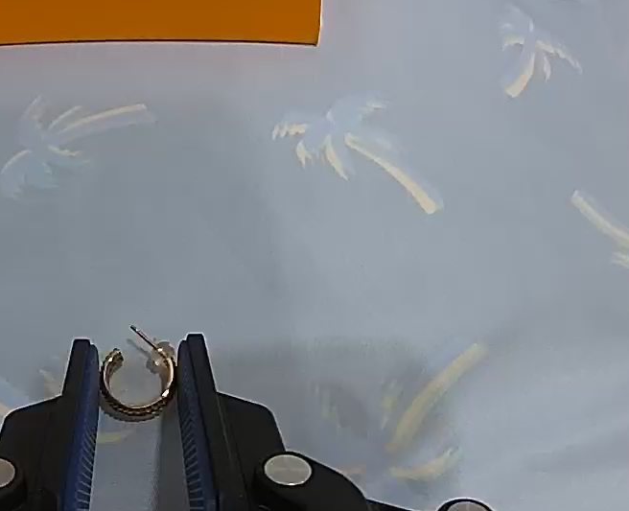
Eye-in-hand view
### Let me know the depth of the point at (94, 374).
Approx. 107 mm.

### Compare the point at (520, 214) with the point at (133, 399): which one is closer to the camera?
The point at (133, 399).

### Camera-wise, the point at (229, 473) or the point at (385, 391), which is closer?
The point at (229, 473).

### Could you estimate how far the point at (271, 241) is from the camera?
Approx. 154 mm.

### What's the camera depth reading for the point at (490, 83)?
Approx. 199 mm.

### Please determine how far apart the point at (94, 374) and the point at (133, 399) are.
Approx. 21 mm.

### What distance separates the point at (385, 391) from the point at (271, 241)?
Approx. 50 mm.

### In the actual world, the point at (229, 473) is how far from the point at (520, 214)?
Approx. 117 mm.

